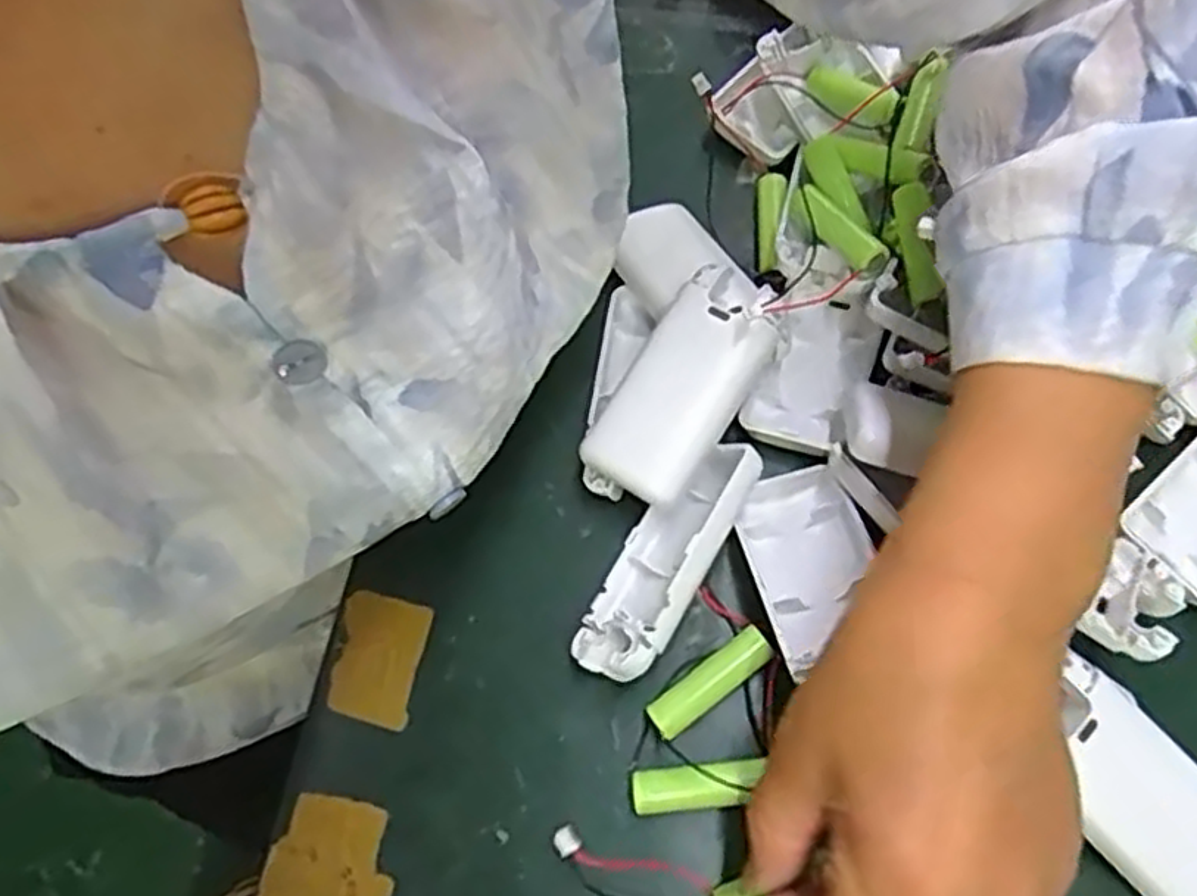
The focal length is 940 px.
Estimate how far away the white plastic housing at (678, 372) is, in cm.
36.5
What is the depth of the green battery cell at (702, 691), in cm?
33.9
